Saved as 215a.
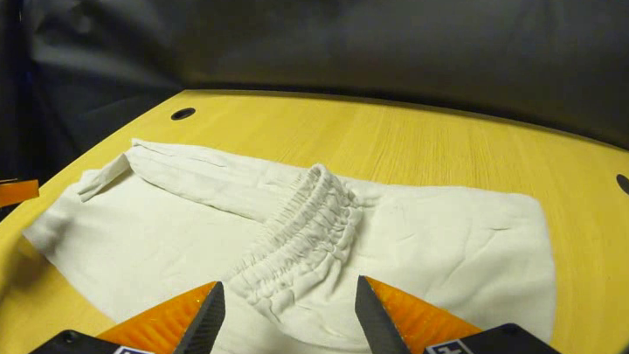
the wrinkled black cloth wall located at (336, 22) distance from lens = 0.401 m
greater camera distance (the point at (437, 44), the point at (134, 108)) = the point at (134, 108)
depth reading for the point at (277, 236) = 0.200 m
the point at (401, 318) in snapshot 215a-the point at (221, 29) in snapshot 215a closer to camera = the point at (401, 318) in snapshot 215a
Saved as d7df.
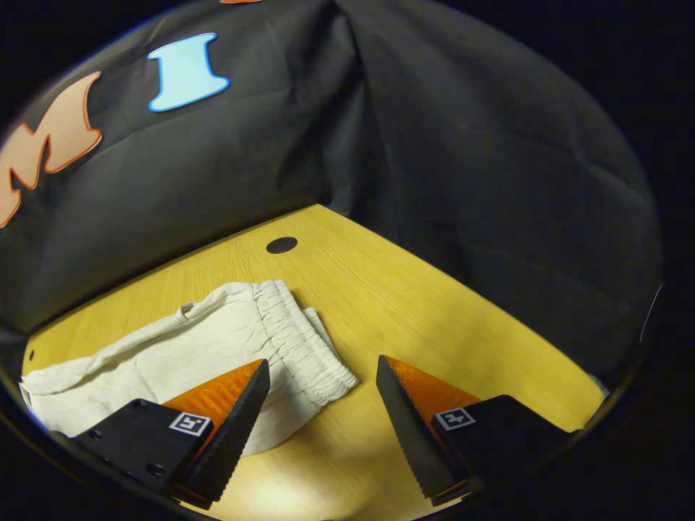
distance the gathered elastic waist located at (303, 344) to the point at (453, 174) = 0.531 m
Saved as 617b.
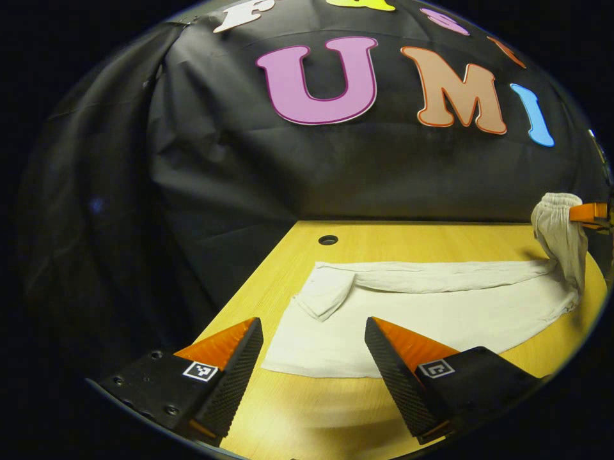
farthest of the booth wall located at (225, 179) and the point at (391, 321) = the booth wall located at (225, 179)
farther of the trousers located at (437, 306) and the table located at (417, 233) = the table
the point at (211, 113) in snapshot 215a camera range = 0.538 m
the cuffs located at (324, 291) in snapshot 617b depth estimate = 0.332 m
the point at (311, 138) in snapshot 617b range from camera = 0.491 m
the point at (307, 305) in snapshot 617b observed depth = 0.305 m
